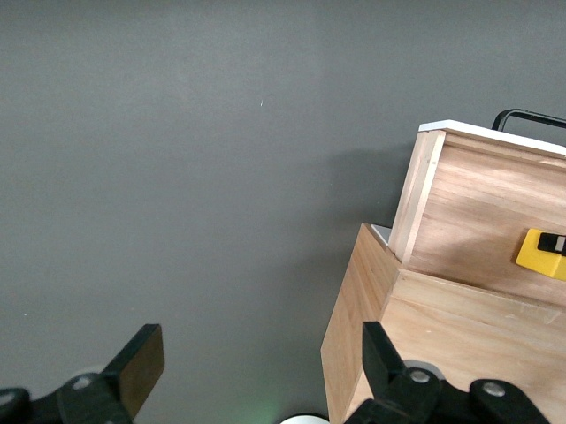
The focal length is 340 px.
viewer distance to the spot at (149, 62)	52.0 centimetres
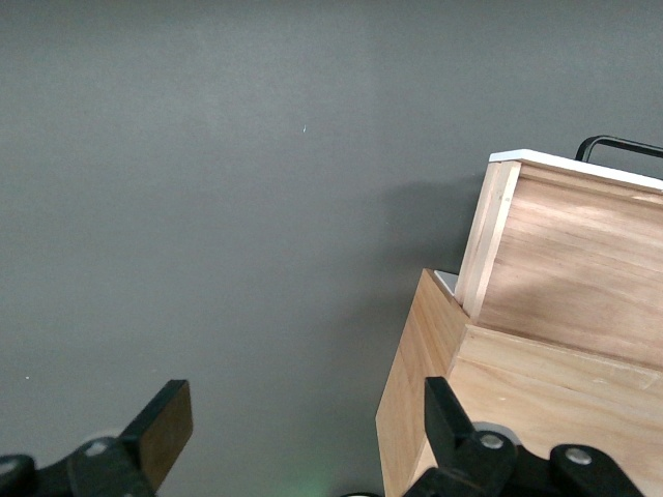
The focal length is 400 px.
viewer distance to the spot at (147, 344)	61.3 centimetres
